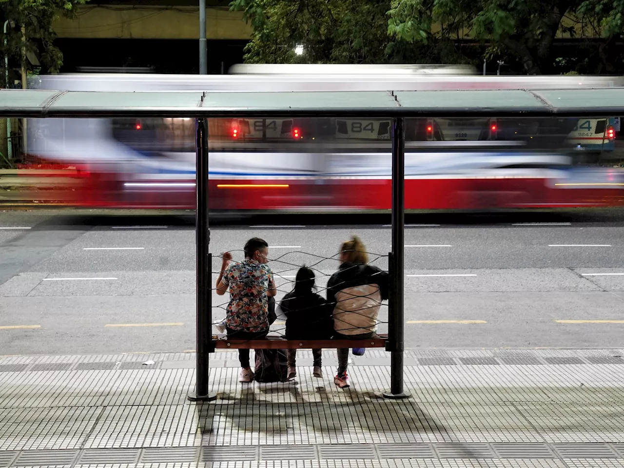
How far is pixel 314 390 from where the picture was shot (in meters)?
6.43

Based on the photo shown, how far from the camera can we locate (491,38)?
62.6 feet

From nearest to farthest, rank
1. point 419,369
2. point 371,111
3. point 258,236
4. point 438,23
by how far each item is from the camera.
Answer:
point 371,111 → point 419,369 → point 258,236 → point 438,23

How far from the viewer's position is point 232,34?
110 ft

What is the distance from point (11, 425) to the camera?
541cm

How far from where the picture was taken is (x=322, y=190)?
15.6 meters

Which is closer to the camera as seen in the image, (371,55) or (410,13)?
(410,13)

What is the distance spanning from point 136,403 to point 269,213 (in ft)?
33.5

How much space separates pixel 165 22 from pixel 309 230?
67.7 ft

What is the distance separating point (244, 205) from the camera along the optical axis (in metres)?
15.6

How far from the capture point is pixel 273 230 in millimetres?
15633

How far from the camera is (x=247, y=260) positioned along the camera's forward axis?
650 cm

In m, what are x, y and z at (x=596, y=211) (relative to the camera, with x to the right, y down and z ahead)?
(6.77, -0.53, 18.56)

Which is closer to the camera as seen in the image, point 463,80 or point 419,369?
point 419,369

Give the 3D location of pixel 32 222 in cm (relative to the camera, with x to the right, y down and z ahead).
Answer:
(-602, -26, 1678)

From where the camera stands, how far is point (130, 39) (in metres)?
35.0

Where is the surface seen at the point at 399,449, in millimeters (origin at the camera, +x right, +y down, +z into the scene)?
(560, 1372, 4961)

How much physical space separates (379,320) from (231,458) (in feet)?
15.1

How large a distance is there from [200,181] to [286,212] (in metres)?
9.83

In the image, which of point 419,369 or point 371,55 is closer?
point 419,369

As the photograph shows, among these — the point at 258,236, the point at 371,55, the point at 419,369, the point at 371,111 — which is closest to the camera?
the point at 371,111

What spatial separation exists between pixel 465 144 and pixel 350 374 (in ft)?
30.8

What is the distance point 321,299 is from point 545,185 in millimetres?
10392
